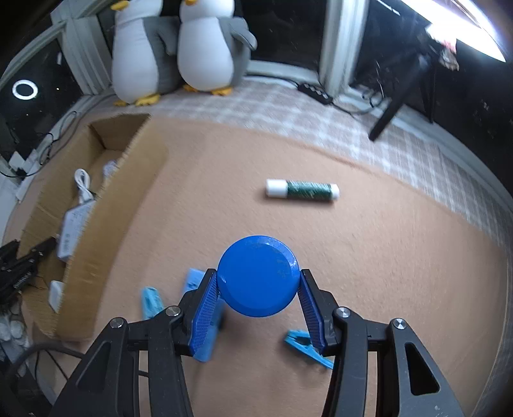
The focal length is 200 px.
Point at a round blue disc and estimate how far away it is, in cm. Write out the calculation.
Pixel: (257, 271)
Opposite edges: (217, 276), (299, 276)
Span in the image = 299 - 217 = 82 px
Physical span ≈ 4.8 cm
Distance = focal length * physical span / span in the image = 200 * 4.8 / 82 = 11.7 cm
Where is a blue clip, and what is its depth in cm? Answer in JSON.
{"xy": [150, 297], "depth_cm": 14.6}
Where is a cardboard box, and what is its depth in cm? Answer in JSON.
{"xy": [120, 138], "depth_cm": 21.7}
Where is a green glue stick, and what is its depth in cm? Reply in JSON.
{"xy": [278, 189], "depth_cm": 18.4}
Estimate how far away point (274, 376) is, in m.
0.128
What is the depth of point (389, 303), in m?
0.147
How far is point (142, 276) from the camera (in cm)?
16.6
